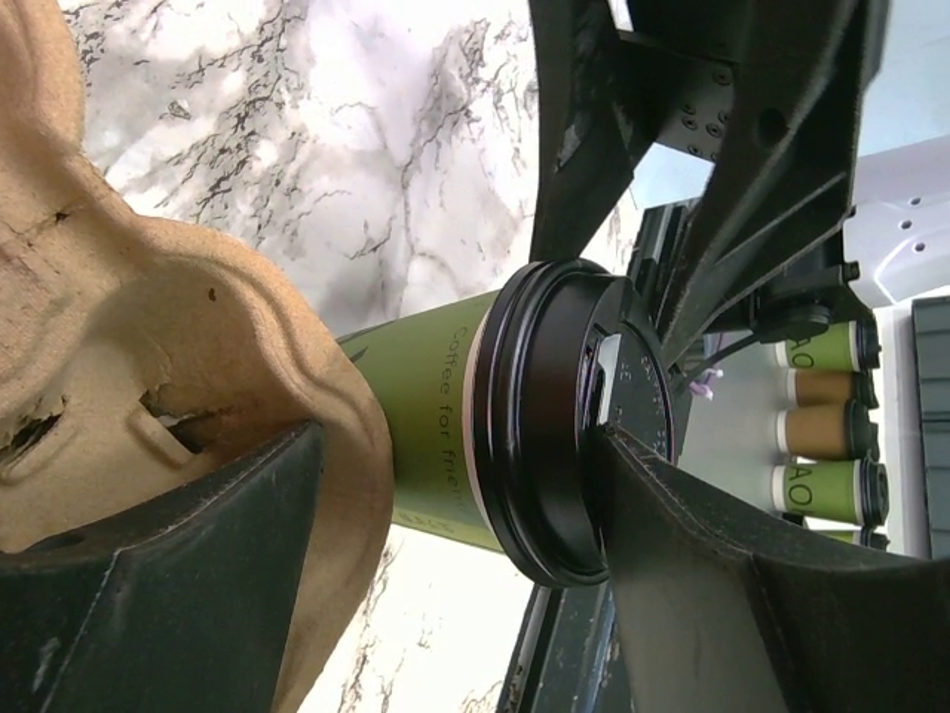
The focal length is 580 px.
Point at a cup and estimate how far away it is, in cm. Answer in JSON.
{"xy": [846, 490], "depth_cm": 71.7}
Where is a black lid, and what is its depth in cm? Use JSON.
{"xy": [539, 389], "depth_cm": 13.2}
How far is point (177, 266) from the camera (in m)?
0.12
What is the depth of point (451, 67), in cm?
29.9
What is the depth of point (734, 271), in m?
0.19
